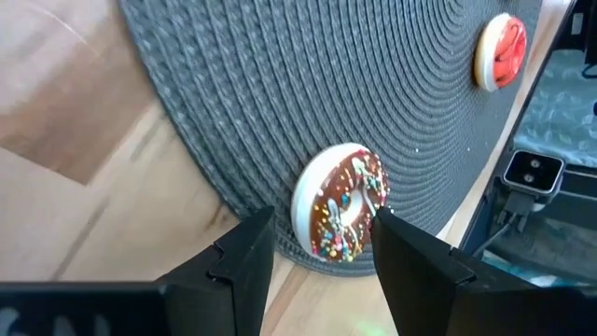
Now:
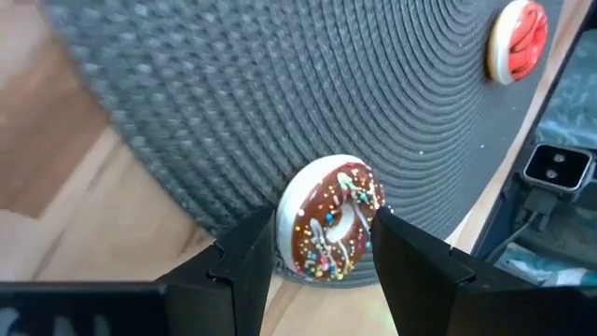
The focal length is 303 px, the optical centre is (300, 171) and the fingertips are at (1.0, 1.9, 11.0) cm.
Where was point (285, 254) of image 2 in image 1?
[303, 233]
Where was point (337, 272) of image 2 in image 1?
[348, 253]
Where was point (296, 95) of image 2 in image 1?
[313, 87]
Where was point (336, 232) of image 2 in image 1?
[347, 216]
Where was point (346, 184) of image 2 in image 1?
[359, 168]
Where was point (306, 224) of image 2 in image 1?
[324, 203]
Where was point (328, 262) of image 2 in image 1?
[341, 243]
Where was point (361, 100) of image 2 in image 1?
[368, 96]
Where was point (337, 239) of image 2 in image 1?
[348, 223]
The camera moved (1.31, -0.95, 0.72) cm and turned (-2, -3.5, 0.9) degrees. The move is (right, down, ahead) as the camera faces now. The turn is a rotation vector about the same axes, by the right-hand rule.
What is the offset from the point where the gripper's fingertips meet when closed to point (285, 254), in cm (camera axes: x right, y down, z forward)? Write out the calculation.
In image 1: (303, 233)
Lens distortion: small
With the camera's turn undone = (303, 233) rotated by (2, 3.5, -0.9) degrees = (322, 222)
Parallax in x = 322 - 285 = 37 px
Pixels from centre = 322 - 300 = 22 px
Depth = (focal length * move right - pixels from centre * move ahead) / parallax = (303 * 1.31 - 22 * 0.72) / 37 = (396.93 - 15.84) / 37 = 381.09 / 37 = 10.3 cm
Right of the camera = (x - centre x) * depth / focal length = (285 - 300) * 10.3 / 303 = -0.5 cm
Down from the camera = (y - centre y) * depth / focal length = (254 - 171) * 10.3 / 303 = 2.8 cm
From the fingertips = (right, down, depth) - fingertips = (-0.5, 2.8, 10.3) - (1.0, 1.9, 11.0) = (-1.5, 0.9, -0.7) cm
Between the fingers? yes
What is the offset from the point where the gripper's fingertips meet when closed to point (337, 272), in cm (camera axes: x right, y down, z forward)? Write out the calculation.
In image 1: (348, 253)
Lens distortion: small
With the camera's turn undone = (348, 253) rotated by (2, 3.5, -0.9) degrees = (368, 242)
Parallax in x = 368 - 337 = 31 px
Pixels from centre = 368 - 300 = 68 px
Depth = (focal length * move right - pixels from centre * move ahead) / parallax = (303 * 1.31 - 68 * 0.72) / 31 = (396.93 - 48.96) / 31 = 347.97 / 31 = 11.2 cm
Right of the camera = (x - centre x) * depth / focal length = (337 - 300) * 11.2 / 303 = 1.4 cm
Down from the camera = (y - centre y) * depth / focal length = (272 - 171) * 11.2 / 303 = 3.7 cm
From the fingertips = (right, down, depth) - fingertips = (1.4, 3.7, 11.2) - (1.0, 1.9, 11.0) = (0.4, 1.8, 0.2) cm
Between the fingers? no
